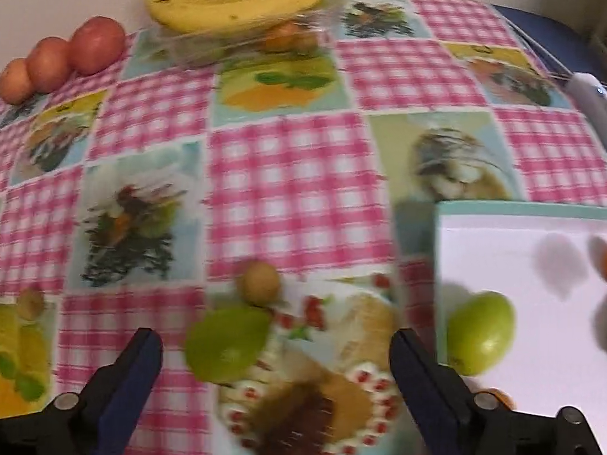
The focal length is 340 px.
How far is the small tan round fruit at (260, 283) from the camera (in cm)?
19.2
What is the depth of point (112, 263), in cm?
22.6
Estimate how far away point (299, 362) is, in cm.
18.3
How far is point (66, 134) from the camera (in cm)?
29.3
